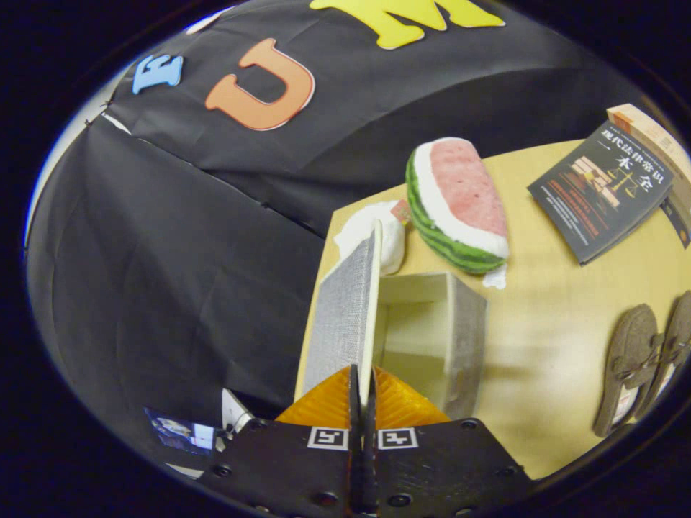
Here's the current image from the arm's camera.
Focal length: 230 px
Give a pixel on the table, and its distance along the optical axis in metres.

<552, 338>, 0.206 m

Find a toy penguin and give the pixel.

This image doesn't seem to have a toy penguin in it.

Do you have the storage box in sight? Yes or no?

Yes

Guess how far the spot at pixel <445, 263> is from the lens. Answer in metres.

0.400 m

